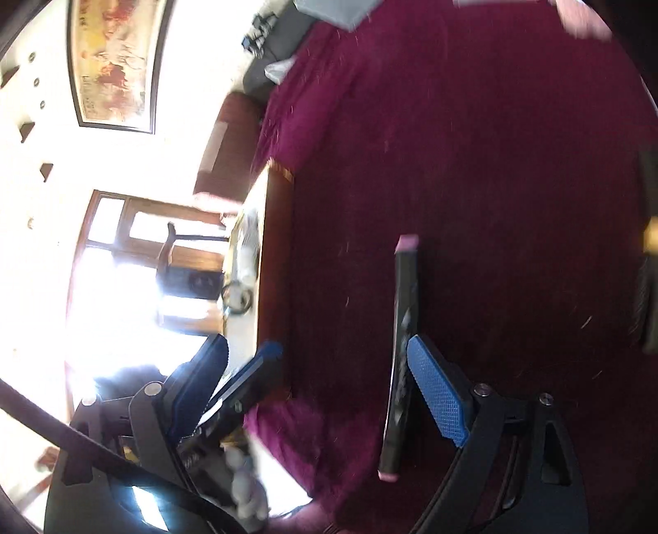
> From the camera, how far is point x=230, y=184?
54.8 inches
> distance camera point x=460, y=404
2.4 inches
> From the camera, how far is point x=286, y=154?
15.5 inches
